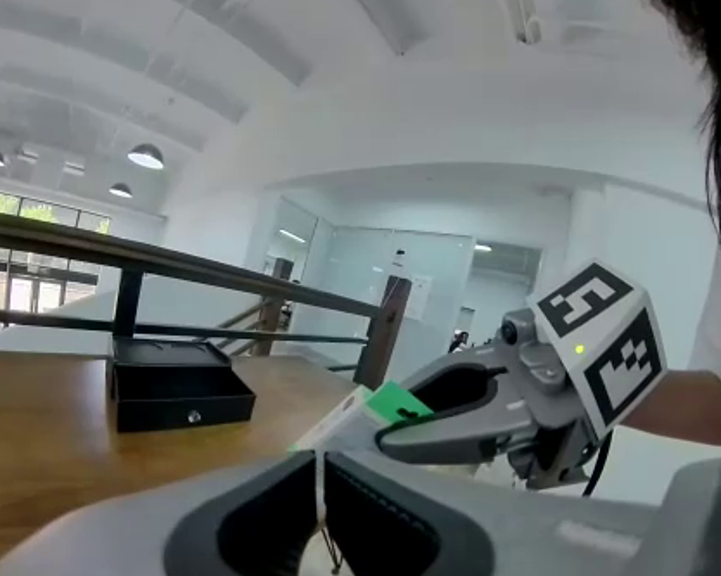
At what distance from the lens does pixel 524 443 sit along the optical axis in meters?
0.140

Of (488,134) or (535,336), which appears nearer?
(535,336)

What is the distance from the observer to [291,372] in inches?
32.15

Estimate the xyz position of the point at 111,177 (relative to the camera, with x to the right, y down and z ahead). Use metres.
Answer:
(-5.135, -2.591, 3.943)

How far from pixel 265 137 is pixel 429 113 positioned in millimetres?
2347

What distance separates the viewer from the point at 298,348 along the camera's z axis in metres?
4.251

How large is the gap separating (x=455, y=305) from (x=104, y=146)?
731.4 centimetres

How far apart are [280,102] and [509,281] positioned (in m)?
5.306

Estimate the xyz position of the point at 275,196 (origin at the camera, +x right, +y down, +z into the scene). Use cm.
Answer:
(-121.9, -138.9, 368.4)

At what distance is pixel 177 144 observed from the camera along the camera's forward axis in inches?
159.82

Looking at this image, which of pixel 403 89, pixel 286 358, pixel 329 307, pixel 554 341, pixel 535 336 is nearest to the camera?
pixel 554 341

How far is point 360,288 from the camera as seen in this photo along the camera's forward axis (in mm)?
4435

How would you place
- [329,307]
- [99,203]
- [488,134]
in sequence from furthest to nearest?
[99,203], [488,134], [329,307]

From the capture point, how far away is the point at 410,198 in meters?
4.097

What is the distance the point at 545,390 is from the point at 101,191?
22.915 ft

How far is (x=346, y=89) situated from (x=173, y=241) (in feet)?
14.596

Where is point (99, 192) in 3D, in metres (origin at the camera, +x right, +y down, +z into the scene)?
(-5.357, -2.250, 3.820)

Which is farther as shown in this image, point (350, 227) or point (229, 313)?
point (350, 227)

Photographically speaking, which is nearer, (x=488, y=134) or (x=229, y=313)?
(x=488, y=134)

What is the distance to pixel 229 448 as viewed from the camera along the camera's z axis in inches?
12.77

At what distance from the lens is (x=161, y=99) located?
297.9 centimetres

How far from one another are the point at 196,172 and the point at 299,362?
5.271 m

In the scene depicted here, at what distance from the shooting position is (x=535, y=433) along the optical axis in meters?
0.133
